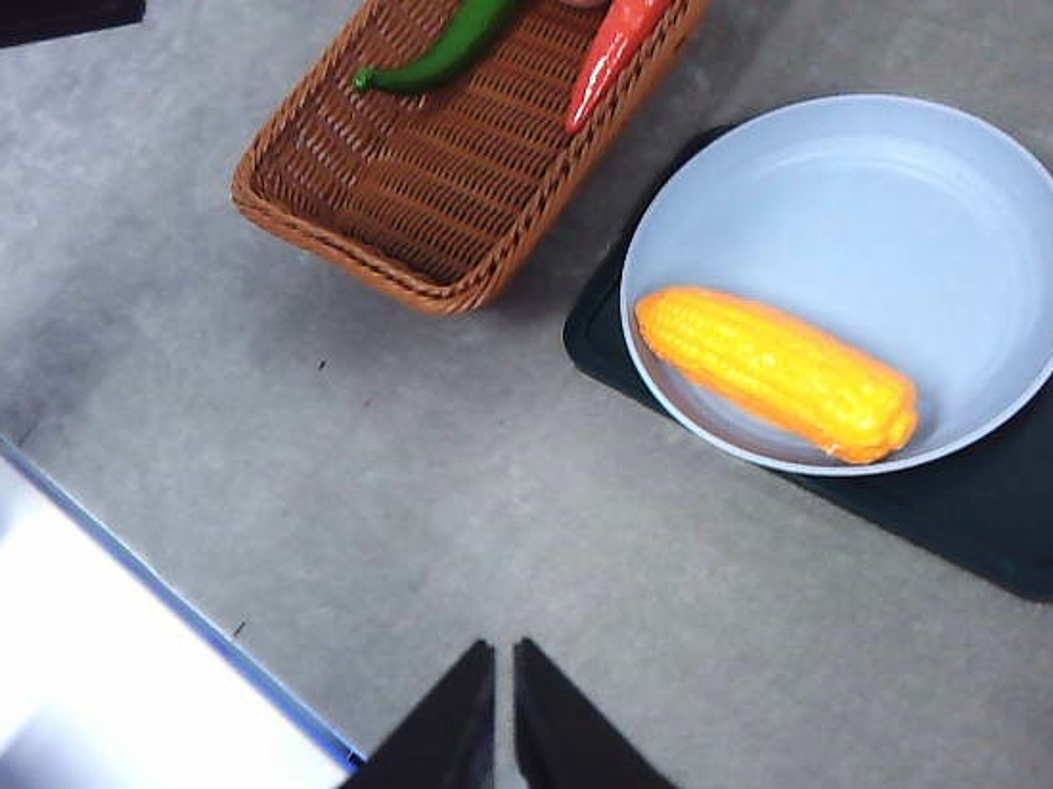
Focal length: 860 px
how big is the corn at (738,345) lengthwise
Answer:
13.4 centimetres
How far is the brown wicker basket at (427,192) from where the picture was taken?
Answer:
53.1 centimetres
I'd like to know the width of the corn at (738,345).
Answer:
4.6 centimetres
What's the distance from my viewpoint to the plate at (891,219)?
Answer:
42.9 centimetres
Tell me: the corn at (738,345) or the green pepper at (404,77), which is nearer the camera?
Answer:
The corn
